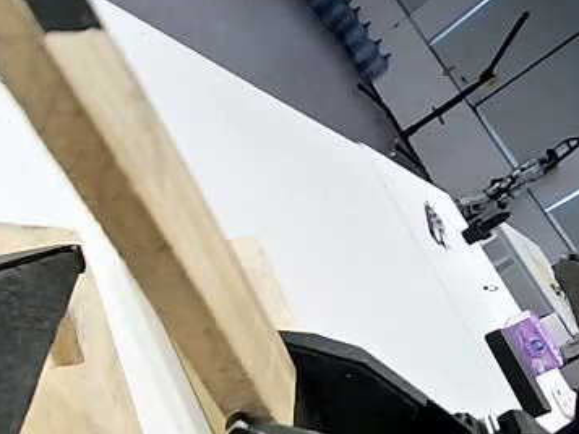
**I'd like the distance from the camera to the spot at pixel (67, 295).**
3.5 inches.

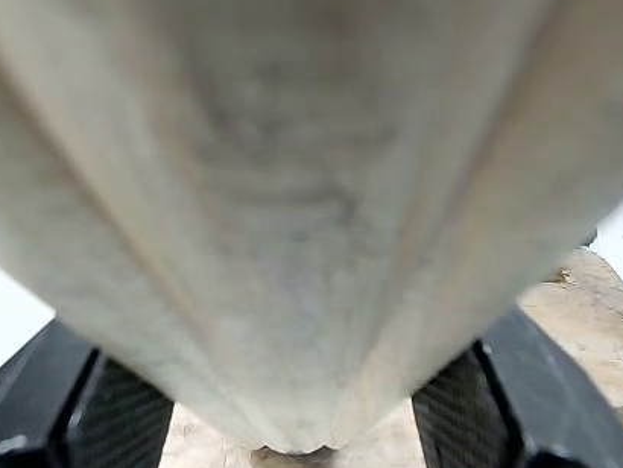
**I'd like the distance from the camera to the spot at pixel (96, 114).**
1.5 inches.

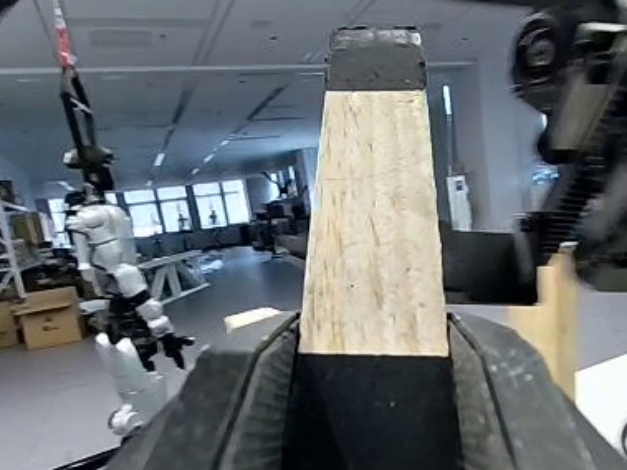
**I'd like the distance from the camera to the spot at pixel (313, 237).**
4.3 inches.

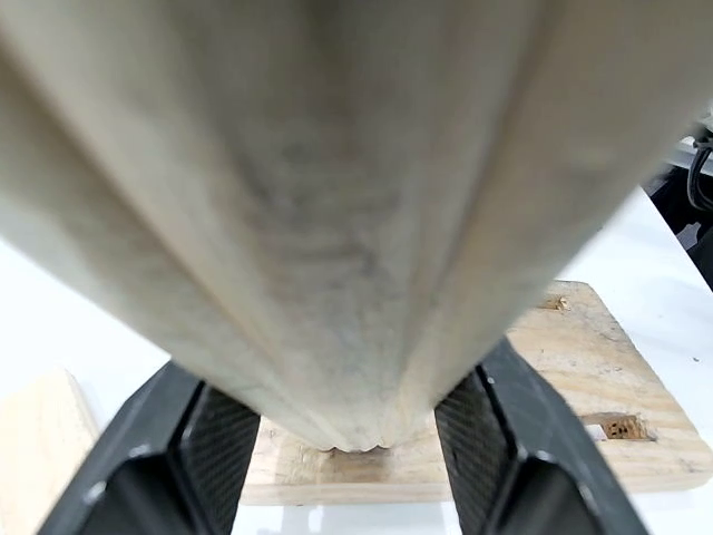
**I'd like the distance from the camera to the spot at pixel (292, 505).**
4.5 inches.

